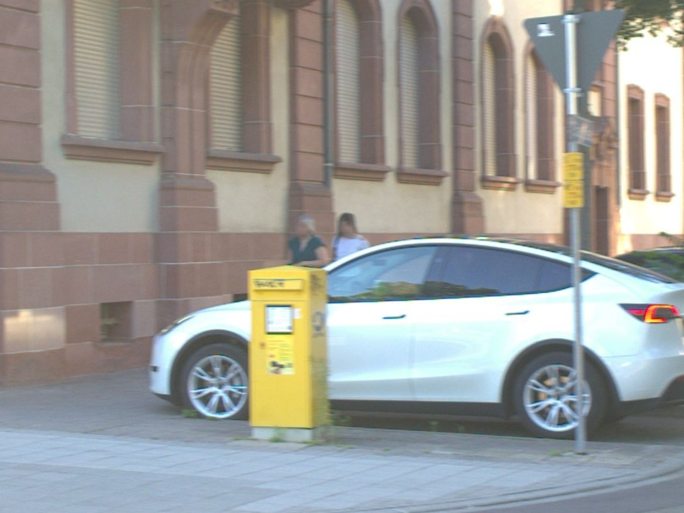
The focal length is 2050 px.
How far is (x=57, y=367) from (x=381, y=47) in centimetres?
1117

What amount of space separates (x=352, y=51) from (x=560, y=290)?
12736mm

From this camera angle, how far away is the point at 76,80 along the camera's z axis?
21.0m

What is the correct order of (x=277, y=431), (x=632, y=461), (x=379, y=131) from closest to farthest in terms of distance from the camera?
(x=632, y=461)
(x=277, y=431)
(x=379, y=131)

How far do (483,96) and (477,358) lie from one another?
17.6 metres

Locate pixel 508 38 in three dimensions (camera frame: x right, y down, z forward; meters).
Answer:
(2.94, -3.82, 36.25)

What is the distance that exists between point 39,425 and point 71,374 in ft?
14.9

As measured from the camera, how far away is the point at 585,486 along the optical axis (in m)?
13.2

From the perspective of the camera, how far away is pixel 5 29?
19576 millimetres

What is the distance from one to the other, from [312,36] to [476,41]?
7056mm

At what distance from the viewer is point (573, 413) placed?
1622 cm

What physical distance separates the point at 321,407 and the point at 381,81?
15002 millimetres

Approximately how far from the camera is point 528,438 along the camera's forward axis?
16.1m

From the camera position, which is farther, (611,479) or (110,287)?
(110,287)

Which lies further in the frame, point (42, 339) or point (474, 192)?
point (474, 192)

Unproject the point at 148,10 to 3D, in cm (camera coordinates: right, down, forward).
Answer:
(-215, -273, 2285)

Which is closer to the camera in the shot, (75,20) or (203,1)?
(75,20)

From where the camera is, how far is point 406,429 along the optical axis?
16.4m

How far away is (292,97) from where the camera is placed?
86.6ft

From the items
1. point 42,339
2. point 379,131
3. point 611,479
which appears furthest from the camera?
point 379,131

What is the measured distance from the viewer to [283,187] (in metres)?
26.2

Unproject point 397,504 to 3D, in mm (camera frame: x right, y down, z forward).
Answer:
(325, 1448, 12037)

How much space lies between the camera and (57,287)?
2015cm
